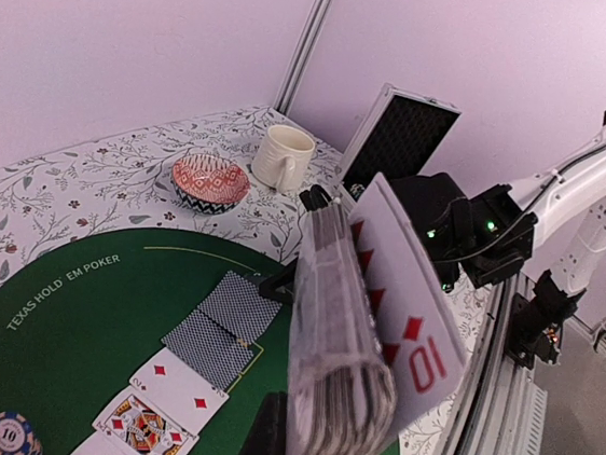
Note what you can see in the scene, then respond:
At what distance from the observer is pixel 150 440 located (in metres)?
0.272

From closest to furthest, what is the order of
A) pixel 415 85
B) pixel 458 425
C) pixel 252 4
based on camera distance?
pixel 458 425 < pixel 252 4 < pixel 415 85

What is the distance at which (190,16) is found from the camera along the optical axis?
0.558 metres

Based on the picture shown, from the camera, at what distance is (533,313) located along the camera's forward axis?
0.566 metres

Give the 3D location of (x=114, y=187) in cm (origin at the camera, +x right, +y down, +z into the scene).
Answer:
(-28.4, -6.0, 50.2)

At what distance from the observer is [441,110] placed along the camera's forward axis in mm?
639

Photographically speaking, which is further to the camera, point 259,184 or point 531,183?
point 259,184

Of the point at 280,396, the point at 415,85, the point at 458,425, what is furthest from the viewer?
the point at 415,85

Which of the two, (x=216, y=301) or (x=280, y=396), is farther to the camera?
(x=216, y=301)

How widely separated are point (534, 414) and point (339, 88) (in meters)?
0.820

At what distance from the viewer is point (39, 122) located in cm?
45.1

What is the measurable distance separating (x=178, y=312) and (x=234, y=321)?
0.066 metres

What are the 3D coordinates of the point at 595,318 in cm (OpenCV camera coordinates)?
(71.8, 22.7, 68.6)

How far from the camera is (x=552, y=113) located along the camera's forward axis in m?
0.615

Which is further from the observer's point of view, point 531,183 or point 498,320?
point 498,320

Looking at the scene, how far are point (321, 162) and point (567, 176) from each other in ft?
1.804

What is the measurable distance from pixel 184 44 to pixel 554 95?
29.01 inches

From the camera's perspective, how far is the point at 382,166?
2.347 feet

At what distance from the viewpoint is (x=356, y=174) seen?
2.282 feet

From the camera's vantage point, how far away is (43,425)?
0.787 feet

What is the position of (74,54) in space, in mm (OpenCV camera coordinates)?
(-340, -256, 433)

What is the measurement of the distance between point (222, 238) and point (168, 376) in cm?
22.7

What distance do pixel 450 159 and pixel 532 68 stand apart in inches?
11.05
